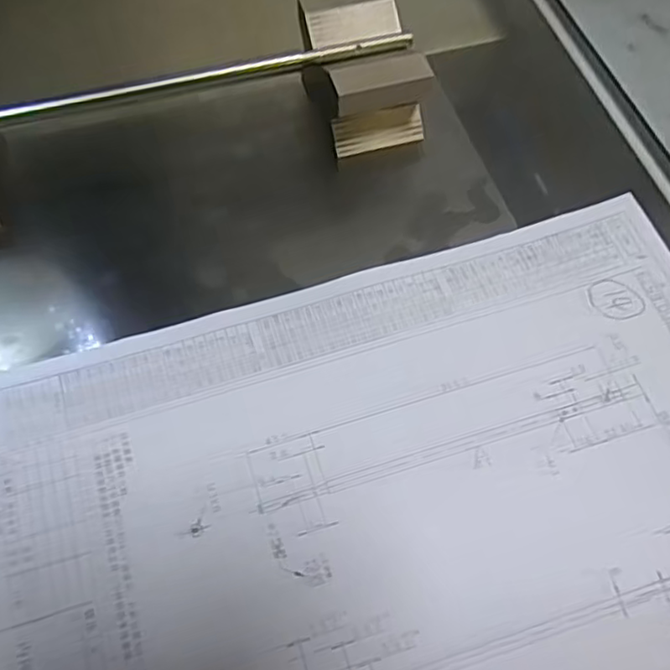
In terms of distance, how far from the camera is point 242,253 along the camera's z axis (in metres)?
0.253

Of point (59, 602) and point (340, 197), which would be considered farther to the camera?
point (340, 197)

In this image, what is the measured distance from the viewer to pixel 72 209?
26.6 centimetres

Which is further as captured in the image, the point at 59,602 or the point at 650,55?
the point at 650,55

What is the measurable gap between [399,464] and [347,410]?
1.02 inches

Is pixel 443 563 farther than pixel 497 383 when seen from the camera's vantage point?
No

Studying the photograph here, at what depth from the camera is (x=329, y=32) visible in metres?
0.258

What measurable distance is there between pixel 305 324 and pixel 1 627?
0.454 ft

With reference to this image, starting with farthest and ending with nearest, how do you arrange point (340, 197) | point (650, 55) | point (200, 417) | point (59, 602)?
point (650, 55) > point (340, 197) > point (200, 417) > point (59, 602)

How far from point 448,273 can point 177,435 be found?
0.387 feet

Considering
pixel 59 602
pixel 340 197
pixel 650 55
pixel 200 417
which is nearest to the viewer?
pixel 59 602

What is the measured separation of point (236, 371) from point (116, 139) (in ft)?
0.420

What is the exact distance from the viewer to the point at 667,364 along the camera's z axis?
22.5 cm

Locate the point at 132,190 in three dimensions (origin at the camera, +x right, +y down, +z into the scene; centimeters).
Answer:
(-8.7, -6.1, 26.9)

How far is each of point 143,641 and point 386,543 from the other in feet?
0.258

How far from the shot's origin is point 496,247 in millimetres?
251

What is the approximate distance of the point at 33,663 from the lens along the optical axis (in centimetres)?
17.7

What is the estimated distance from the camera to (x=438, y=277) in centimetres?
24.3

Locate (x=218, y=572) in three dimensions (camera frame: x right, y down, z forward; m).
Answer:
(-0.036, 0.074, 0.189)

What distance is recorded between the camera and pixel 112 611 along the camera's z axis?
0.183m

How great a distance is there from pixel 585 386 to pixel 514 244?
63mm

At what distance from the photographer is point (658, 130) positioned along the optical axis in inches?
11.10

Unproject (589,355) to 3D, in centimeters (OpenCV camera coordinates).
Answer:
(9.1, 0.8, 22.7)
